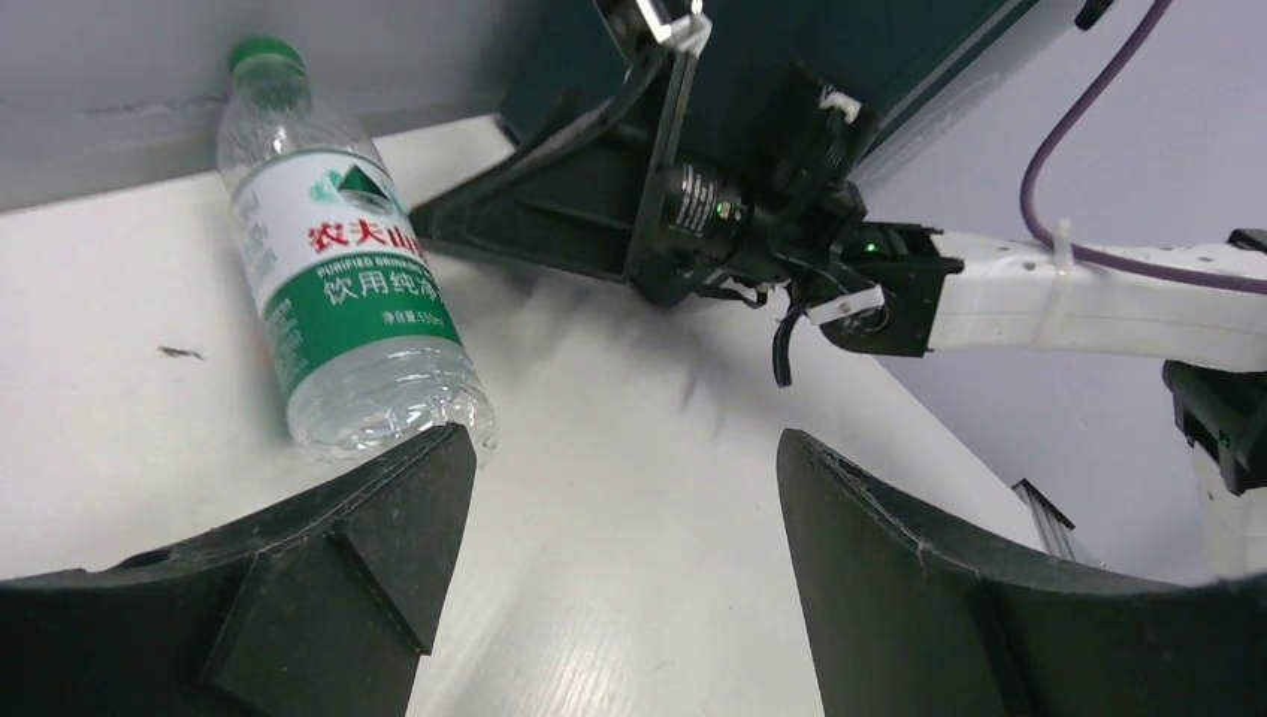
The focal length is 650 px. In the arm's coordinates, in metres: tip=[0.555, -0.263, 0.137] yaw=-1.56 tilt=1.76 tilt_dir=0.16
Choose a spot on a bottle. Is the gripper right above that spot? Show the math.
Bottle: at (371, 362)
Where the gripper would land: (407, 655)
Error right in the picture ≈ -0.054 m
Error up in the picture ≈ 0.056 m
Picture right, in the arm's axes = (cos(yaw), sin(yaw)) = (cos(-1.56), sin(-1.56)) = (0.011, -1.000)
Picture up, in the arm's axes = (-sin(yaw), cos(yaw)) = (1.000, 0.011)
Move = error right * picture right + error up * picture up = -0.054 * (0.011, -1.000) + 0.056 * (1.000, 0.011) = (0.055, 0.055) m
Target = tip + move = (0.555, -0.263) + (0.055, 0.055) = (0.610, -0.208) m
Distance to move = sqrt(0.055^2 + 0.055^2) = 0.078 m
Lined up (within 0.02 m)? 0.078 >= 0.02, so no
